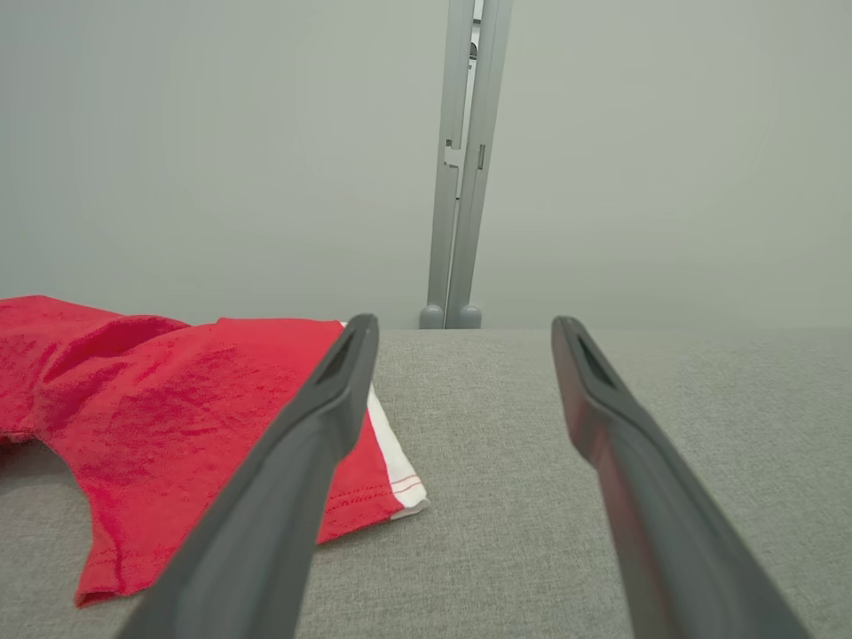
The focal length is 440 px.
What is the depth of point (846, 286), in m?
0.87
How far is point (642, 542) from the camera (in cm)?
6.0
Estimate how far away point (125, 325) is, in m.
0.25
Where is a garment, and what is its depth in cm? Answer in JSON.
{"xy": [145, 393], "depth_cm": 21.6}
